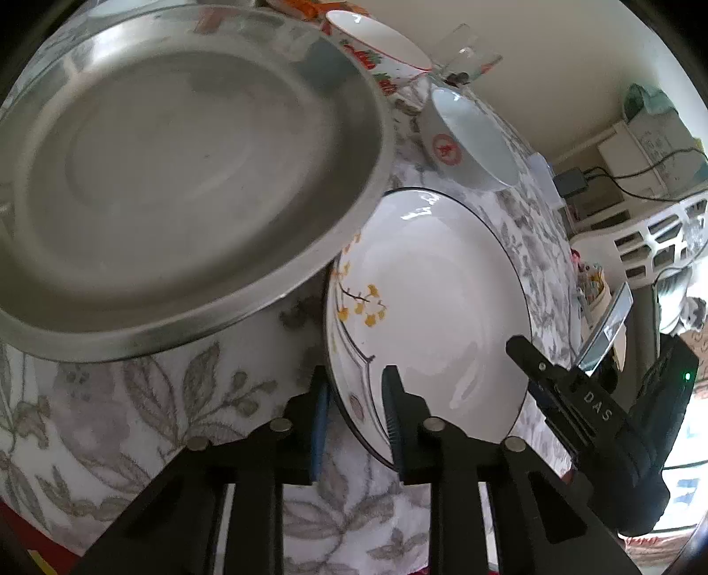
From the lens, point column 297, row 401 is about 92 mm away.
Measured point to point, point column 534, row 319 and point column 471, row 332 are 127 mm apart.
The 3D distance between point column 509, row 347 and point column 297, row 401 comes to 163 mm.
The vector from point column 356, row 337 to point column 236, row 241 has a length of 78 mm.
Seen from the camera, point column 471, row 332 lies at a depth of 195 mm.
